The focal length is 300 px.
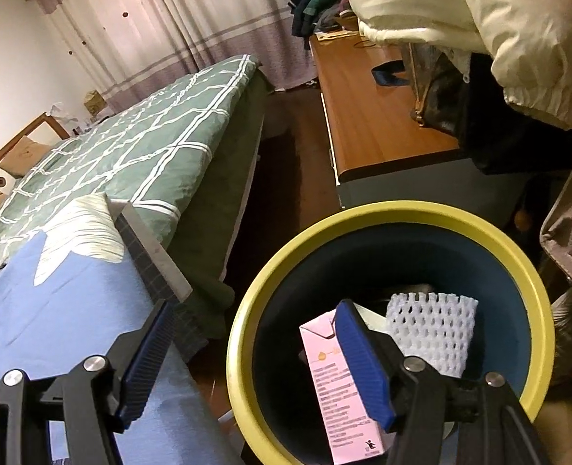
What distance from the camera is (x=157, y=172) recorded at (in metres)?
0.797

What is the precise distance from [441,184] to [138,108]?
6.989 ft

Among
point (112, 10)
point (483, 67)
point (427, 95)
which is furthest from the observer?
point (112, 10)

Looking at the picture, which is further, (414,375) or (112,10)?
(112,10)

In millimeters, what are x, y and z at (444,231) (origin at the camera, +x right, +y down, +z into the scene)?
(138, -1, 234)

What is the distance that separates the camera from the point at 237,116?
127.8 cm

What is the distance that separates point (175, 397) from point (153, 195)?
0.655m

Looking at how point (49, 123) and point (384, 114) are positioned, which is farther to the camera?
point (49, 123)

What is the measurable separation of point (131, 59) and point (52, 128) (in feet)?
3.654

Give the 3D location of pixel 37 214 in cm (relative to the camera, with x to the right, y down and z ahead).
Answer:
(-128.5, -9.6, 114.8)

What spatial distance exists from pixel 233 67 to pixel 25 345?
175.4 centimetres

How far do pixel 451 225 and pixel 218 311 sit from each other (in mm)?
670

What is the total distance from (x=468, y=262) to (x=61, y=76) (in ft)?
12.510

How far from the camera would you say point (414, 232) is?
250mm

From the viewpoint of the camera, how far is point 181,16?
215.3 centimetres

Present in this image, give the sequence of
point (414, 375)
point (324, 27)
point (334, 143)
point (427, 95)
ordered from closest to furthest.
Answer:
1. point (414, 375)
2. point (427, 95)
3. point (334, 143)
4. point (324, 27)

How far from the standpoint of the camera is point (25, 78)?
1845 mm

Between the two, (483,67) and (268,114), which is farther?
(268,114)

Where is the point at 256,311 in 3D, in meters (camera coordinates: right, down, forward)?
(-0.023, 0.061, 0.226)

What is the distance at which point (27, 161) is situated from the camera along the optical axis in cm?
177.5

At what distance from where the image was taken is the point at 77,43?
219.3cm

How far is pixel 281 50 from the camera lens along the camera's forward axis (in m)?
2.361

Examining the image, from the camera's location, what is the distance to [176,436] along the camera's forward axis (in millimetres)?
123
